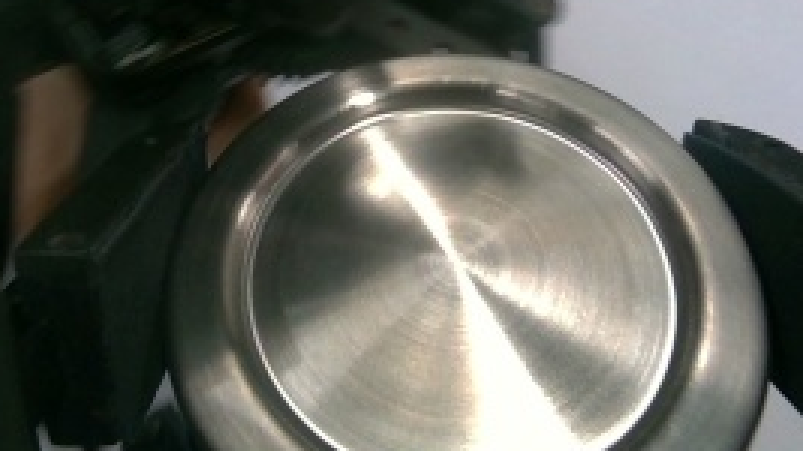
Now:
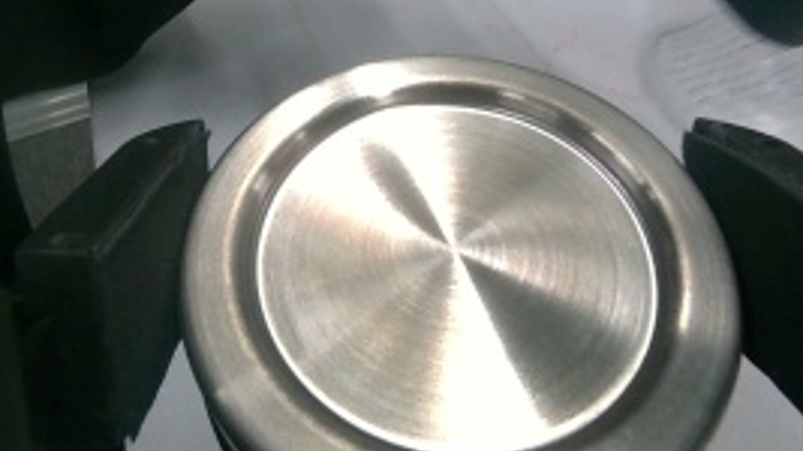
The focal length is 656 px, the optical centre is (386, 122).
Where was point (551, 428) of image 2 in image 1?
moved
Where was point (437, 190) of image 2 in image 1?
moved
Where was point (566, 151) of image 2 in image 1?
moved
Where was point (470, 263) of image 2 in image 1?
moved
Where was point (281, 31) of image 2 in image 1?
hidden
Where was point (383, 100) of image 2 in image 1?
moved
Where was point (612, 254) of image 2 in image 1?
moved
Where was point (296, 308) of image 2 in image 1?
moved
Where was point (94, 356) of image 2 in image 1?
on the gripper
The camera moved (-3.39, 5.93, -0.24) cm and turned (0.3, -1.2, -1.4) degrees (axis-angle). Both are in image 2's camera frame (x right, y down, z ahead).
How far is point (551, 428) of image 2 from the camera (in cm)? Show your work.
Match in image 1: it moved, so can't triangulate
Depth by eye ≈ 6.5 cm
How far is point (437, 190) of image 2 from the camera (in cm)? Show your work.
Match in image 1: it moved, so can't triangulate
Depth by eye ≈ 8.1 cm
